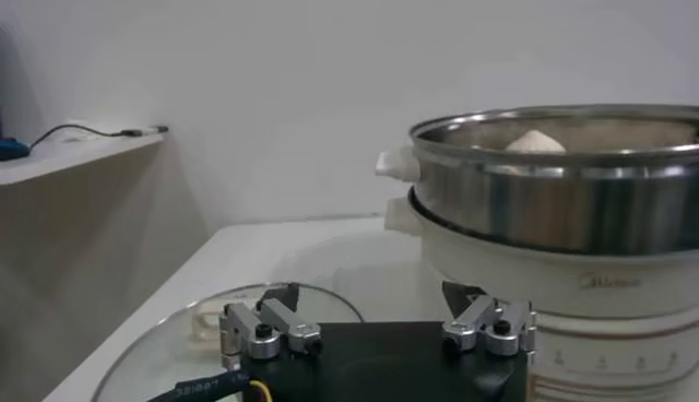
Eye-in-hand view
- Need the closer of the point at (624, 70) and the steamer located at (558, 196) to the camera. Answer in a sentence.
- In the depth comparison of the point at (624, 70) and the steamer located at (558, 196), the closer one is the steamer located at (558, 196).
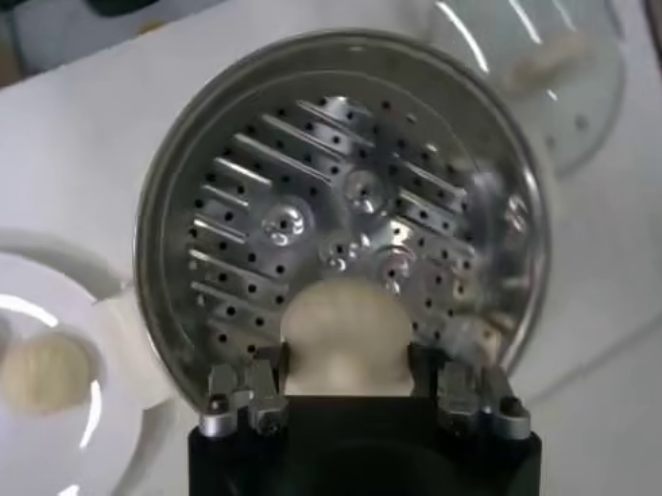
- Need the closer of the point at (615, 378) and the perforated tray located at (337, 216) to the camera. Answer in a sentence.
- In the depth comparison of the point at (615, 378) and the perforated tray located at (337, 216), the closer one is the perforated tray located at (337, 216).
